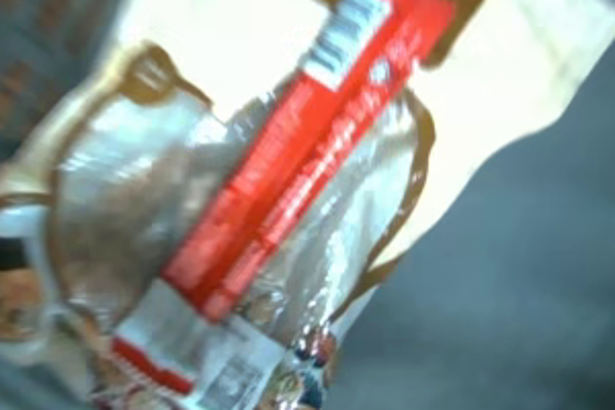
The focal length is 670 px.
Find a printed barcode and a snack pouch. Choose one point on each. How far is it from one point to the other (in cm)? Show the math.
Printed barcode: at (361, 11), depth ≈ 21.7 cm
Snack pouch: at (173, 253), depth ≈ 22.9 cm
Gap in the image plane ≈ 10.0 cm
Depth gap = 22.9 - 21.7 = 1.2 cm
Total distance = √(gap in the image plane² + depth gap²) = √(10.0² + 1.2²) = 10.1 cm
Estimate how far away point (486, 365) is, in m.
0.24
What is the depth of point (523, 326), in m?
0.24
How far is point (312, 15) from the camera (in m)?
0.22
